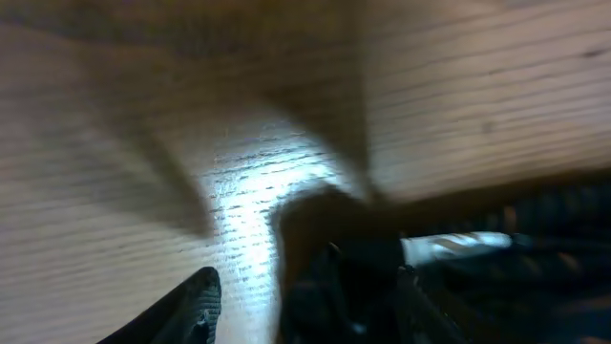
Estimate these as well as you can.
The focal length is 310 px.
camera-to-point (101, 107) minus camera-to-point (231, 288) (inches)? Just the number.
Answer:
-1.5
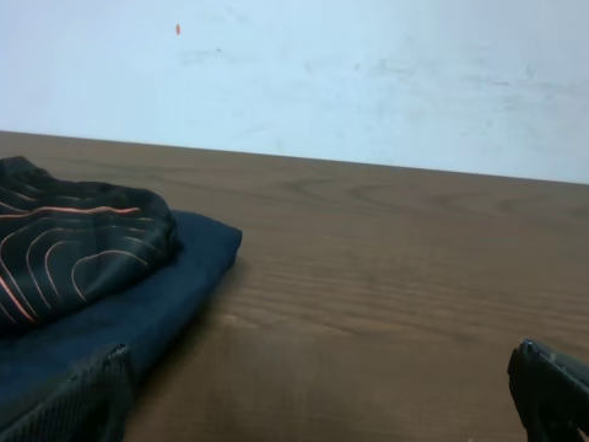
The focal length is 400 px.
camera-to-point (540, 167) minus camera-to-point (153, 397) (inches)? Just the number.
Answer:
12.6
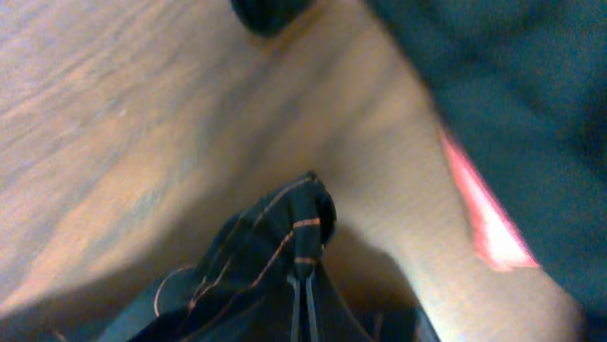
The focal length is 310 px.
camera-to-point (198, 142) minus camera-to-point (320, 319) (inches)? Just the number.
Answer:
3.1
